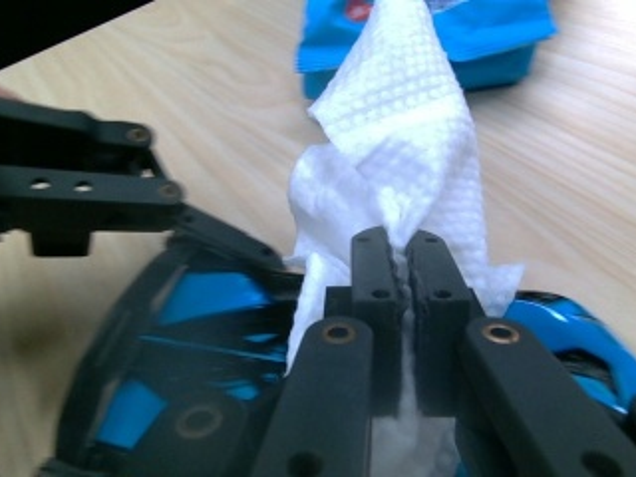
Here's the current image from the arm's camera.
- How far off is the white wet wipe near (404, 150) from whoever took this picture?
- Roughly 0.094 metres.
- depth of the point at (72, 66)
- Roughly 0.341 metres.
- Identify the one closer to the camera: the point at (211, 334) or the point at (505, 26).
- The point at (211, 334).
- Can you tell me whether the point at (124, 446) or the point at (138, 169) is closer to the camera?
- The point at (124, 446).
- Checking: how far is the point at (460, 171) from my camera right now?
- Roughly 0.097 metres.
- How far away from the viewer does the point at (384, 213) sit?
- Roughly 0.093 metres.
- Taking depth into account, what's the distance between the point at (138, 169) and the white wet wipe near (404, 150)?
- Roughly 0.097 metres.
